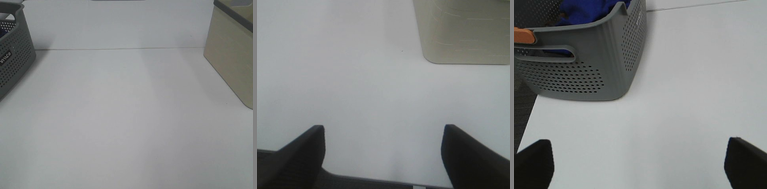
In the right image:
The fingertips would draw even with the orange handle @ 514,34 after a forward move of 10 in.
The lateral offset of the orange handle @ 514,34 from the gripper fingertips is 7 in left.
